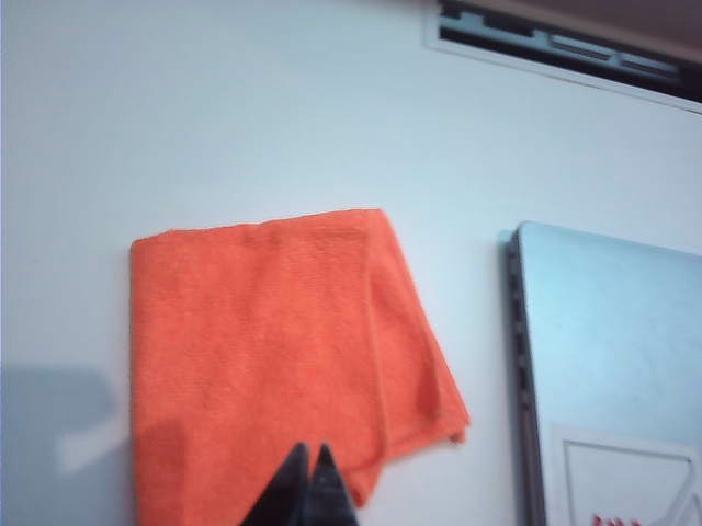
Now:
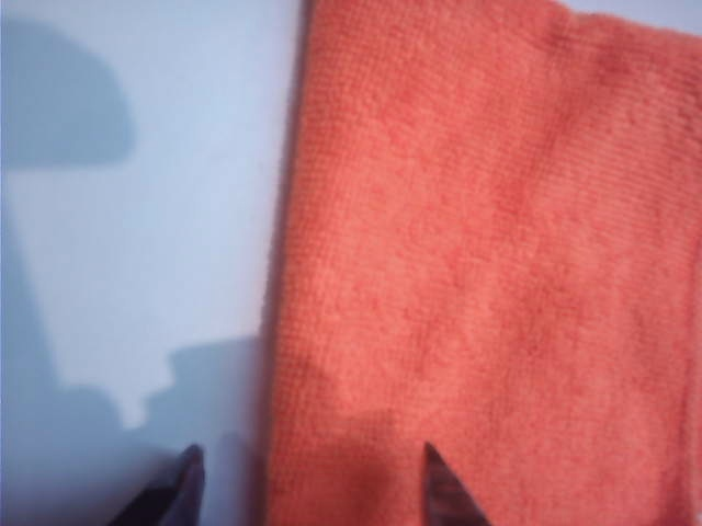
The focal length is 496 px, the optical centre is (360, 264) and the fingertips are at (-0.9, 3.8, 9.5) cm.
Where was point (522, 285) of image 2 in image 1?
[260, 352]
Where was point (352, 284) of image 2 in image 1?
[162, 374]
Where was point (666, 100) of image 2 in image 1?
[307, 246]
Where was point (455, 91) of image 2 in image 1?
[201, 277]
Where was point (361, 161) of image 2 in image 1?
[157, 320]
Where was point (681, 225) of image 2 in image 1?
[348, 297]
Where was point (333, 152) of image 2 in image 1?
[142, 321]
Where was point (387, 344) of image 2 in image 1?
[186, 398]
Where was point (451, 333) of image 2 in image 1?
[222, 385]
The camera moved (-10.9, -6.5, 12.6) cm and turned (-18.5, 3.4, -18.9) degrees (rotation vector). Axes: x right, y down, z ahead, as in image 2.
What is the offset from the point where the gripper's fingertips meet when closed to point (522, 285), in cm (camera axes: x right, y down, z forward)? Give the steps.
In image 1: (260, 352)
Lens distortion: small
Without the rotation = (260, 352) rotated by (18.5, -3.4, 18.9) degrees = (231, 150)
Shift in x = 231 - 522 = -291 px
Pixels from centre = 231 - 360 = -129 px
Depth = (focal length · move right - pixels from centre · move ahead) / shift = (496 · (-10.9) - (-129) · 12.6) / (-291) = (-5406.4 - (-1625.4)) / (-291) = -3781 / (-291) = 13.0 cm
Right of the camera = (x - centre x) · depth / focal length = (522 - 360) · 13.0 / 496 = 4.2 cm
Down from the camera = (y - centre y) · depth / focal length = (285 - 264) · 13.0 / 496 = 0.6 cm
From the fingertips = (right, down, depth) - fingertips = (4.2, 0.6, 13.0) - (-0.9, 3.8, 9.5) = (5.1, -3.2, 3.5) cm
Between the fingers? no
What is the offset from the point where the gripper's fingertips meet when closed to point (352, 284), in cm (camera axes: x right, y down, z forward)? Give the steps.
In image 1: (162, 374)
Lens distortion: small
Without the rotation = (162, 374) rotated by (18.5, -3.4, 18.9) degrees = (128, 138)
Shift in x = 128 - 352 = -224 px
Pixels from centre = 128 - 360 = -232 px
Depth = (focal length · move right - pixels from centre · move ahead) / shift = (496 · (-10.9) - (-232) · 12.6) / (-224) = (-5406.4 - (-2923.2)) / (-224) = -2483.2 / (-224) = 11.1 cm
Right of the camera = (x - centre x) · depth / focal length = (352 - 360) · 11.1 / 496 = -0.2 cm
Down from the camera = (y - centre y) · depth / focal length = (284 - 264) · 11.1 / 496 = 0.4 cm
From the fingertips = (right, down, depth) - fingertips = (-0.2, 0.4, 11.1) - (-0.9, 3.8, 9.5) = (0.7, -3.4, 1.6) cm
Between the fingers? no
